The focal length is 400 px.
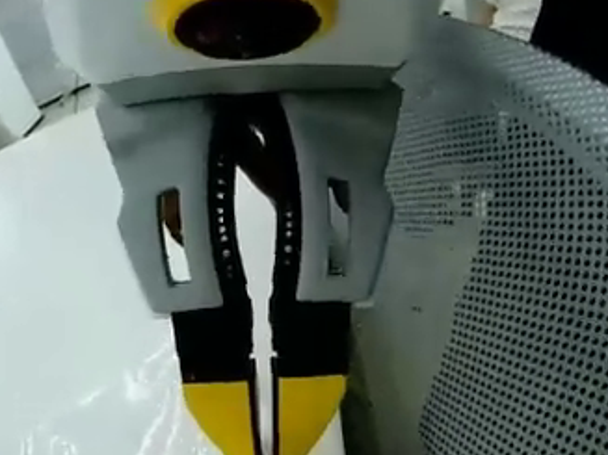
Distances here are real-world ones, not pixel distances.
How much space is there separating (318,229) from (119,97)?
0.204 ft

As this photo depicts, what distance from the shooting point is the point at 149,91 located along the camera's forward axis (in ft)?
0.29

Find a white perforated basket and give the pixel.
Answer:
(588, 426)

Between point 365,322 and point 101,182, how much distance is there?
36.4cm

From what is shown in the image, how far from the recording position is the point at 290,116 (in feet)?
0.34

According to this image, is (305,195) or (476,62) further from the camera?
(476,62)

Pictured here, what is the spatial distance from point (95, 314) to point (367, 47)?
27.4cm

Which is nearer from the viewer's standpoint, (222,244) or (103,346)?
(222,244)

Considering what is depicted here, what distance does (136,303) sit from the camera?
26.6 centimetres

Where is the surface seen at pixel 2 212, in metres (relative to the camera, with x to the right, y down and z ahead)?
(-0.427, -0.047, 0.450)

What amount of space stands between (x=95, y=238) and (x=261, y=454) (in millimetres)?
301

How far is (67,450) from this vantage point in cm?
18.0

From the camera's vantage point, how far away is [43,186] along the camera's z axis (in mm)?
473

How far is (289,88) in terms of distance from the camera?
97mm

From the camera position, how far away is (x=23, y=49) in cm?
354.8

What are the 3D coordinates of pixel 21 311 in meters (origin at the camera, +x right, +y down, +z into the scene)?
(-0.253, 0.063, 0.282)

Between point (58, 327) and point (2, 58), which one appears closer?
point (58, 327)

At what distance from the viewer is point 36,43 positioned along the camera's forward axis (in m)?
3.60
